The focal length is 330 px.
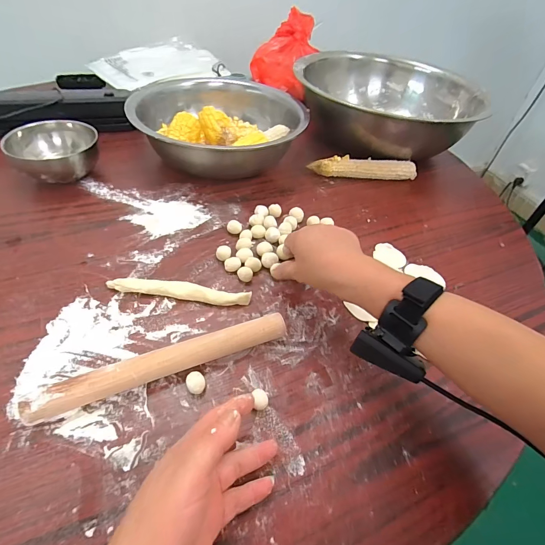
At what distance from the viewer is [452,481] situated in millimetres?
300

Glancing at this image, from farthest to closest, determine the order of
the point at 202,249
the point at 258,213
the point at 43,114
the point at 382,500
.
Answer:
the point at 43,114 > the point at 258,213 > the point at 202,249 > the point at 382,500

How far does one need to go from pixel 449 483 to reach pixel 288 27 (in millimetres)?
1041

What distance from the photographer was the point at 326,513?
0.27 meters

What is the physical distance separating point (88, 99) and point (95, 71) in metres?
0.26

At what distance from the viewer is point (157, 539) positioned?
17.0 centimetres

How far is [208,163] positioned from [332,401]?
43.2cm

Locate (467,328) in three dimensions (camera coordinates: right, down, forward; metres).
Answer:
(0.151, 0.044, 0.253)

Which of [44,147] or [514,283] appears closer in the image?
[514,283]

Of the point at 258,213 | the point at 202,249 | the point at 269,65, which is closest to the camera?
the point at 202,249

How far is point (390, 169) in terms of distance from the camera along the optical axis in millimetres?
653

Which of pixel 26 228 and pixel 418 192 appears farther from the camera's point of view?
pixel 418 192

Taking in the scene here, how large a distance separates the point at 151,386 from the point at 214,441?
0.15 m

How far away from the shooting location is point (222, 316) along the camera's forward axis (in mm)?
396

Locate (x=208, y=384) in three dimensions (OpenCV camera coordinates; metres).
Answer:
(-0.067, 0.115, 0.337)

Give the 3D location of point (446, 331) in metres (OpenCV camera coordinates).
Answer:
(0.140, 0.047, 0.262)

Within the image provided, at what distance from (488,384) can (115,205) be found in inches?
21.19

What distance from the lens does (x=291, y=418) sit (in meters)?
0.32

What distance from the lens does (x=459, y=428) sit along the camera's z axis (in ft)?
1.10

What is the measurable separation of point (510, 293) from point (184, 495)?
0.51m

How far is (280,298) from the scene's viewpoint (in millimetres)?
424

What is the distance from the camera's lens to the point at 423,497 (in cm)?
28.9

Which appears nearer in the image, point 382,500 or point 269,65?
point 382,500
